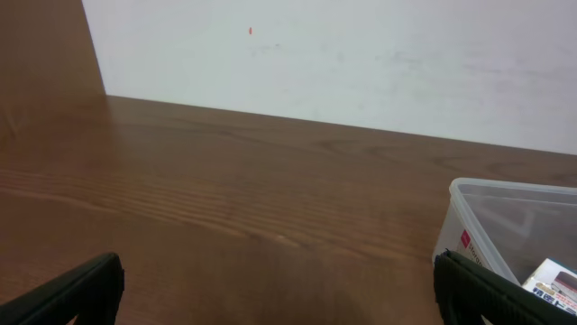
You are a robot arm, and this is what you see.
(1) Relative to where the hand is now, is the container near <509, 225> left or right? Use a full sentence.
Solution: For alignment with the container near <509, 225>, the direction of travel is right.
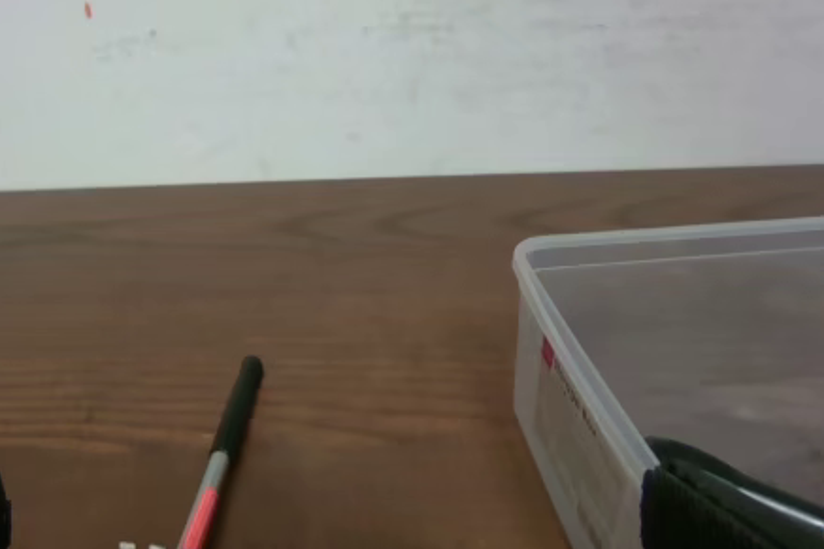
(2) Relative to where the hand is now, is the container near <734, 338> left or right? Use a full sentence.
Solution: For alignment with the container near <734, 338>, the direction of travel is right.
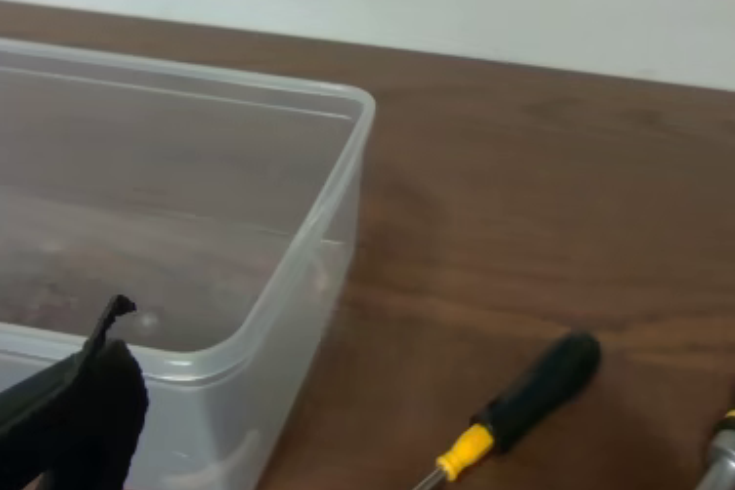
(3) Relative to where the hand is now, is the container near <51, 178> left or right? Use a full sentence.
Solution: For alignment with the container near <51, 178>, the direction of travel is left.
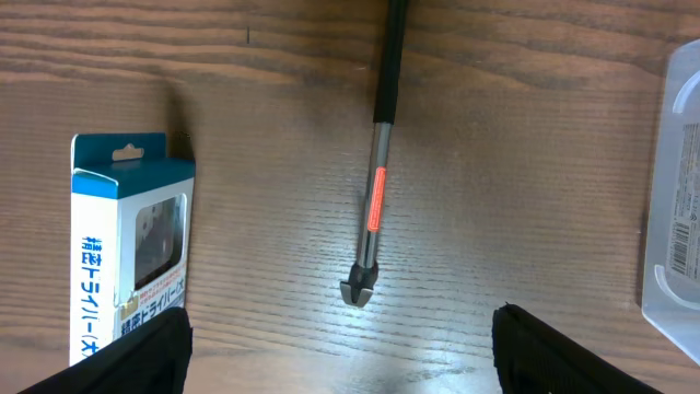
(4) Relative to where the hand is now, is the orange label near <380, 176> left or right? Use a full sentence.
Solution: For alignment with the orange label near <380, 176>, the direction of travel is right.
